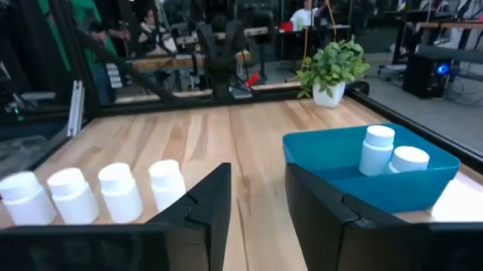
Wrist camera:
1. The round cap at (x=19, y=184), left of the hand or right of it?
left
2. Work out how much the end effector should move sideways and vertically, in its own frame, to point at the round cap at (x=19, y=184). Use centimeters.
left by 27.8 cm / down by 10.6 cm
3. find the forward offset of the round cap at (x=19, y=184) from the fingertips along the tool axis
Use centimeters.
approximately 15.6 cm
